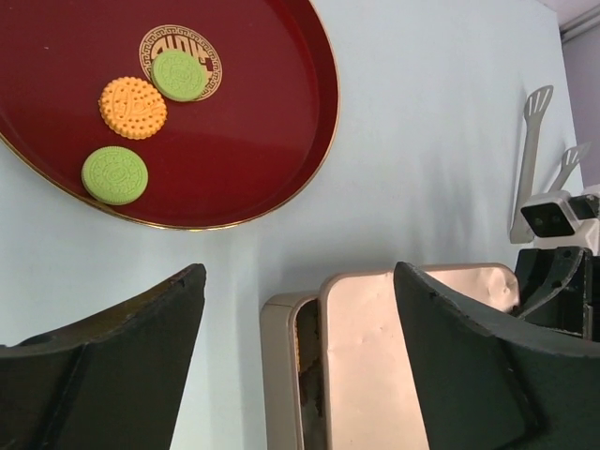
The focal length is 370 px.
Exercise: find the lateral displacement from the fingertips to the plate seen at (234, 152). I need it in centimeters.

left by 5.9

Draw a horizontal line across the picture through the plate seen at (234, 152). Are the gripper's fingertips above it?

no

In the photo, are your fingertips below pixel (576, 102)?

yes

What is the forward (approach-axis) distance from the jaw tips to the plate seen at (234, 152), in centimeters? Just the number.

18.0

